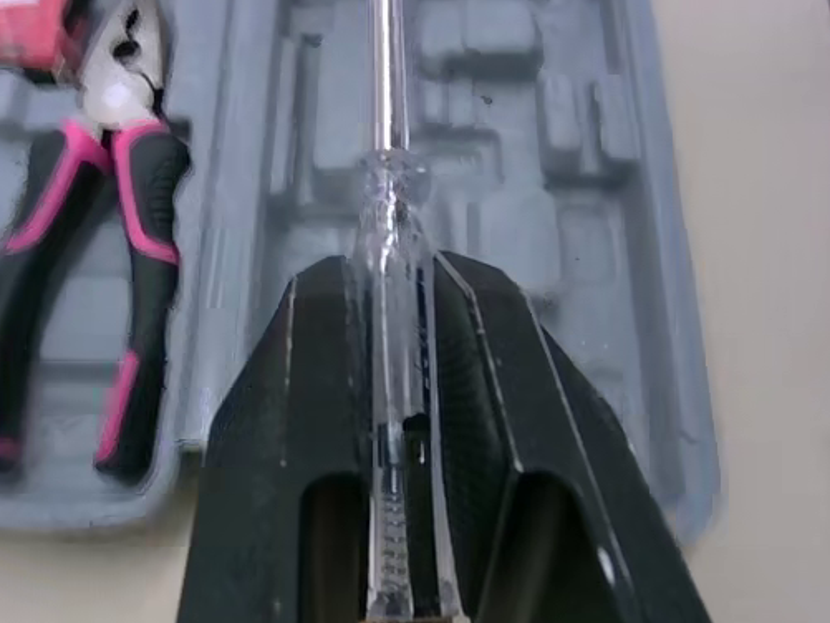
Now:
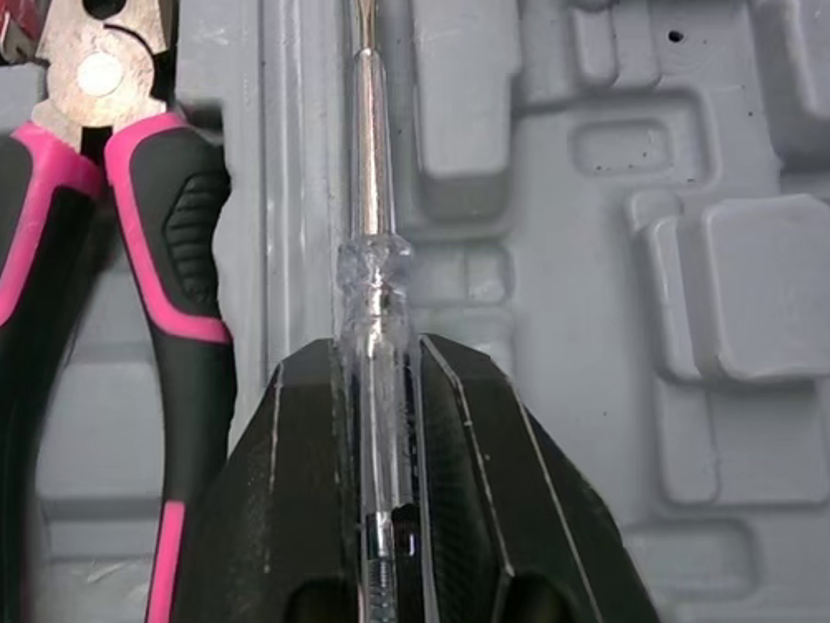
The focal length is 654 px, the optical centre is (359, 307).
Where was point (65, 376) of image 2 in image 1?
[69, 284]
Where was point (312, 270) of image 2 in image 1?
[237, 221]
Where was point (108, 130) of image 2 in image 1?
[118, 129]
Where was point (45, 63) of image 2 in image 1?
[83, 88]
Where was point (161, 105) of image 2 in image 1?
[154, 117]
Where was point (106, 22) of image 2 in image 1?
[126, 65]
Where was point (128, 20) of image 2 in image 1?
[139, 65]
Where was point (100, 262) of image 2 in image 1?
[101, 217]
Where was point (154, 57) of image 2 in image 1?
[153, 88]
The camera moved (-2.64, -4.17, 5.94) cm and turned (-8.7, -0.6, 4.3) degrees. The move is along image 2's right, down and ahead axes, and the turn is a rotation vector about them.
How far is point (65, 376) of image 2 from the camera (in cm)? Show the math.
In image 1: (69, 284)
Lens distortion: small
Corrected for the turn = (69, 284) rotated by (8.7, 0.6, -4.3) degrees = (68, 206)
Parallax in y = 206 - 376 = -170 px
Pixels from centre = 206 - 307 = -101 px
Depth = (focal length * move down - pixels from centre * move ahead) / parallax = (654 * (-4.17) - (-101) * 5.94) / (-170) = (-2727.18 - (-599.94)) / (-170) = -2127.24 / (-170) = 12.5 cm
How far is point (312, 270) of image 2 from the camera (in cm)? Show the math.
In image 1: (237, 221)
Lens distortion: small
Corrected for the turn = (237, 221) rotated by (8.7, 0.6, -4.3) degrees = (230, 127)
Parallax in y = 127 - 270 = -143 px
Pixels from centre = 127 - 307 = -180 px
Depth = (focal length * move down - pixels from centre * move ahead) / parallax = (654 * (-4.17) - (-180) * 5.94) / (-143) = (-2727.18 - (-1069.2)) / (-143) = -1657.98 / (-143) = 11.6 cm
